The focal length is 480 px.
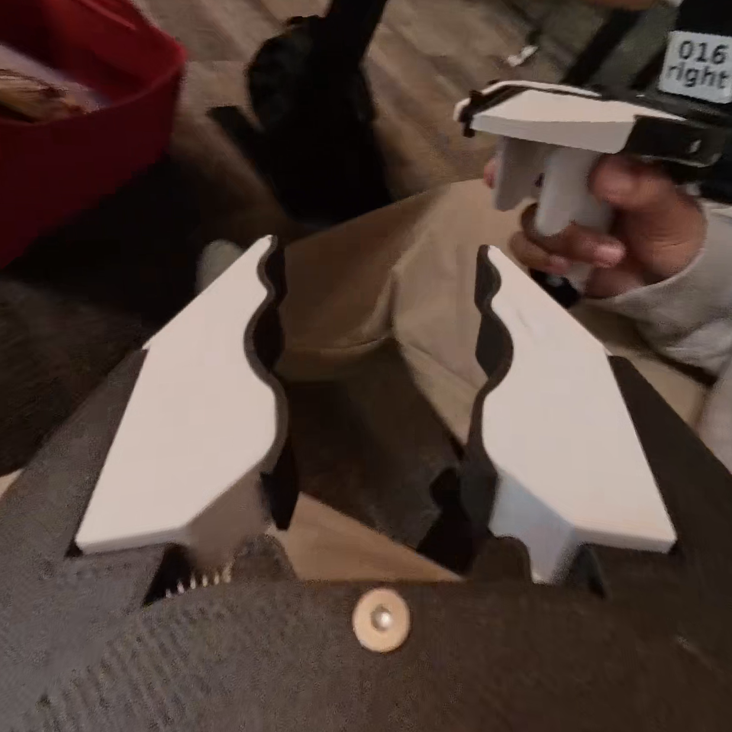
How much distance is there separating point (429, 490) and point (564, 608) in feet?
2.925

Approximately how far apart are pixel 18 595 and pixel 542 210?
8.05 inches

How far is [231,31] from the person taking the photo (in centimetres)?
130.2

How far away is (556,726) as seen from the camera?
4.8cm

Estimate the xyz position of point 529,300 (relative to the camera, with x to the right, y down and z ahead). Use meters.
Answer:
(0.037, -0.016, 0.105)

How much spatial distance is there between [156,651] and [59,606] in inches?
0.64

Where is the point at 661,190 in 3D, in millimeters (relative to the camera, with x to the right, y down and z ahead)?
(140, -84, 207)

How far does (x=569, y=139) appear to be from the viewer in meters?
0.166

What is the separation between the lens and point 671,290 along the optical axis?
0.246 m

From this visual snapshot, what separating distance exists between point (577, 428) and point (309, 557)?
0.185 m

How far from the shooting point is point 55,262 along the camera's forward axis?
0.808 m

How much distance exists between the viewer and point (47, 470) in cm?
7.5

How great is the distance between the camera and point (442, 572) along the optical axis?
24.8 centimetres

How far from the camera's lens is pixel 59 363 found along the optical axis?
0.746 metres

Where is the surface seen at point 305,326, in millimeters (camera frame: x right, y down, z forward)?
(-90, -68, 734)

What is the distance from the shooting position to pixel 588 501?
0.068 m
